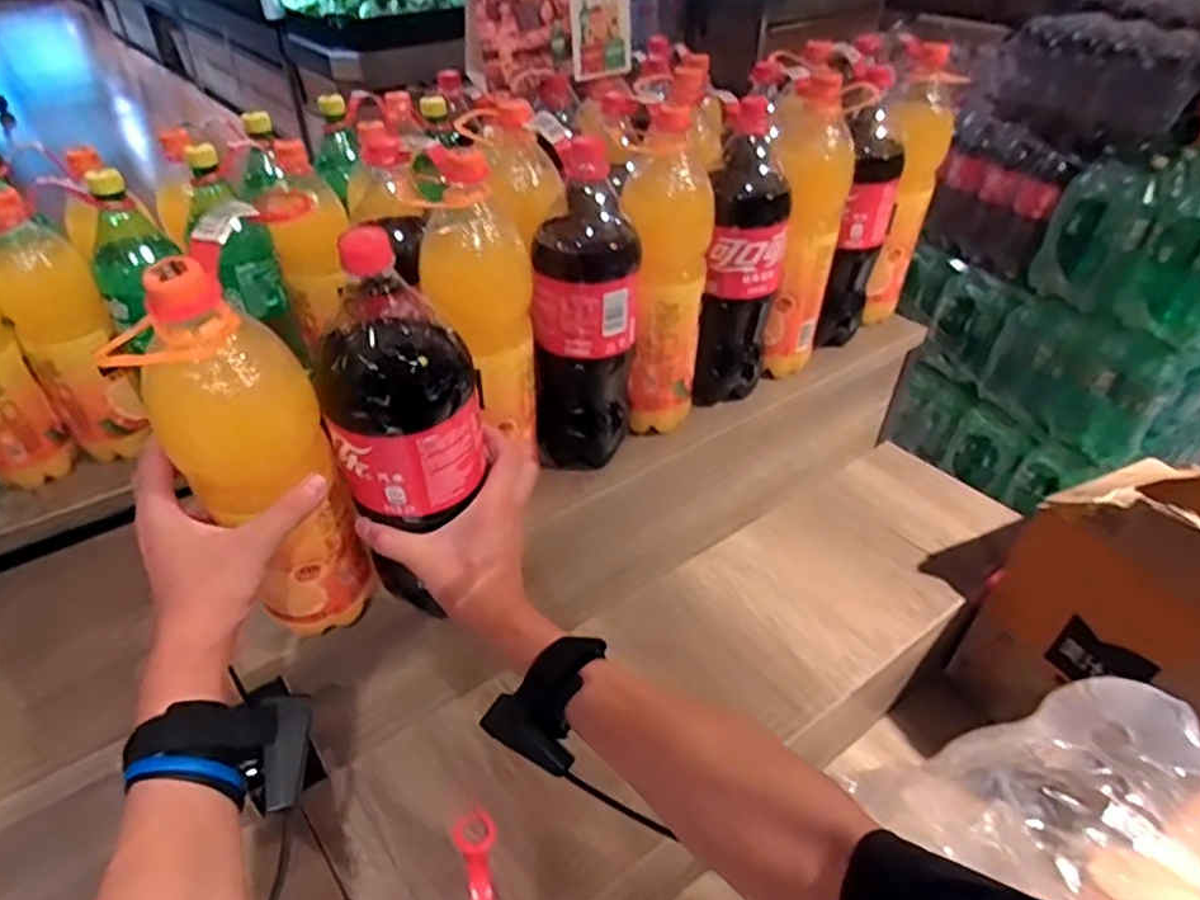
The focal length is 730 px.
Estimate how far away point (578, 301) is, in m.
0.688
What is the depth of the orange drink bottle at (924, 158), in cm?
95.6
